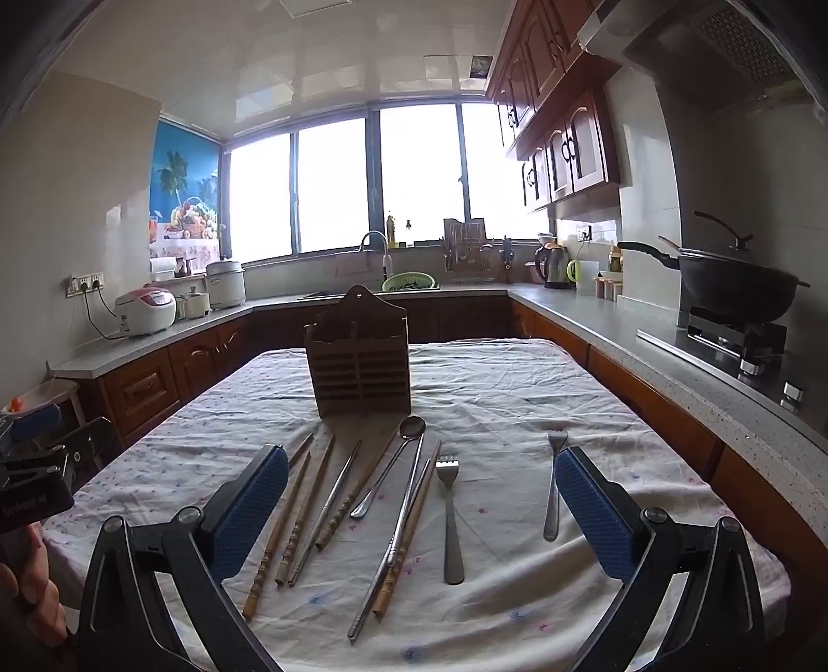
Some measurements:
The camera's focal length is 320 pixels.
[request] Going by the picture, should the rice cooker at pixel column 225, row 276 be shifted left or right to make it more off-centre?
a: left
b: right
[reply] a: left
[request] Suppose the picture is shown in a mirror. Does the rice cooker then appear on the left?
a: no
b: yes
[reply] a: no
